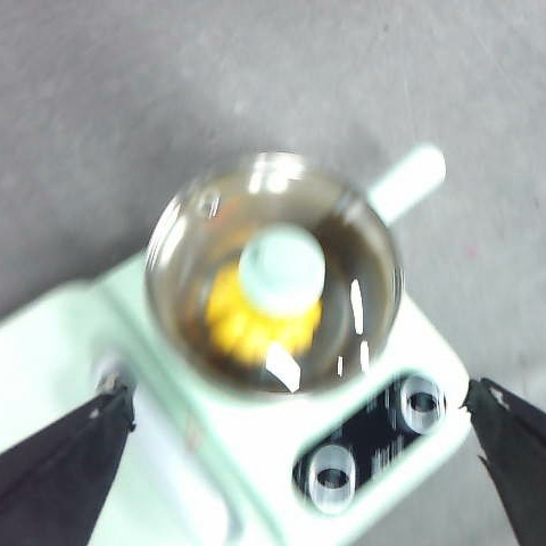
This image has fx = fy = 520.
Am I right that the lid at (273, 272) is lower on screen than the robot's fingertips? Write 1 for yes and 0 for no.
0
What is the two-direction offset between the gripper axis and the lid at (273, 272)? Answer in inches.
Left: 0.7 in; down: 1.0 in
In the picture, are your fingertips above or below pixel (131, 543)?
Above
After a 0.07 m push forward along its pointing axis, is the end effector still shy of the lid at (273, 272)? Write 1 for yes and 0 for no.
1
